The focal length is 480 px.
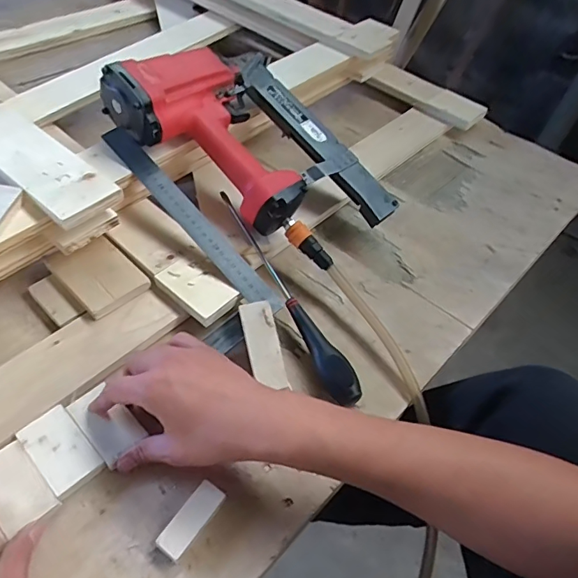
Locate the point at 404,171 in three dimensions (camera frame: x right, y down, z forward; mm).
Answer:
(181, -185, 750)

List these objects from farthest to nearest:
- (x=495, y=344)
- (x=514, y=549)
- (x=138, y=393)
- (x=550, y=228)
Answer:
(x=495, y=344)
(x=550, y=228)
(x=138, y=393)
(x=514, y=549)

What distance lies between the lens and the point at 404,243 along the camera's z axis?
63.8cm

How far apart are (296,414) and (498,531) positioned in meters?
0.157

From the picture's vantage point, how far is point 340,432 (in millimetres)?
348

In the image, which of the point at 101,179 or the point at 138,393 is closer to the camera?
the point at 138,393

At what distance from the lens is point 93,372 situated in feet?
1.491

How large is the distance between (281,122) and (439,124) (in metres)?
0.351

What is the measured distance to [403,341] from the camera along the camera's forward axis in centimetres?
52.3

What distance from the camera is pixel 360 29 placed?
2.941 feet

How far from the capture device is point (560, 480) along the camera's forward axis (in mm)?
321

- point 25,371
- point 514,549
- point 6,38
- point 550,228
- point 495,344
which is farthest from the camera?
point 495,344

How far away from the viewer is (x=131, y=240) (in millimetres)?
558

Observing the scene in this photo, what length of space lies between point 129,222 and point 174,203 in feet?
0.232

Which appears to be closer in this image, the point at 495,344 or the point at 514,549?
the point at 514,549

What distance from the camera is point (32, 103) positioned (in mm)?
684

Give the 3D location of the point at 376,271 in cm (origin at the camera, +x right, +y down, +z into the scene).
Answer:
(10.9, -2.2, 59.9)

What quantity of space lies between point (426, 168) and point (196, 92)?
0.383 meters

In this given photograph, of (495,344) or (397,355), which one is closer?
(397,355)

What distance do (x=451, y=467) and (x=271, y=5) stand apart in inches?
35.59

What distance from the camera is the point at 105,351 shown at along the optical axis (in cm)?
46.8

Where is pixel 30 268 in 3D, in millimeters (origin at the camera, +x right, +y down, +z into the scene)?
(-288, -22, 533)

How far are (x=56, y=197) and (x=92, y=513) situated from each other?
30.8 centimetres
